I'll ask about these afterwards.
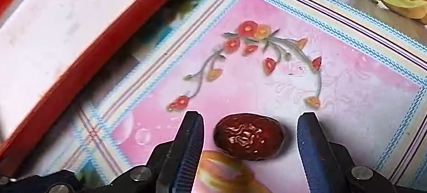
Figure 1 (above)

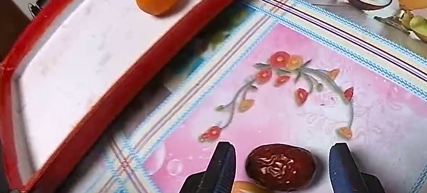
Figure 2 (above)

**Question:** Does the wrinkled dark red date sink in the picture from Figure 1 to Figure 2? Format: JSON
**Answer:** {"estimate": "yes"}

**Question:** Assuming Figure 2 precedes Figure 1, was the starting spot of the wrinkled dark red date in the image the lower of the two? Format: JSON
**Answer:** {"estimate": "yes"}

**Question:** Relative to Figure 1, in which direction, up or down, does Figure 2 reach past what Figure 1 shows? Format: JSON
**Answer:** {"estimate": "up"}

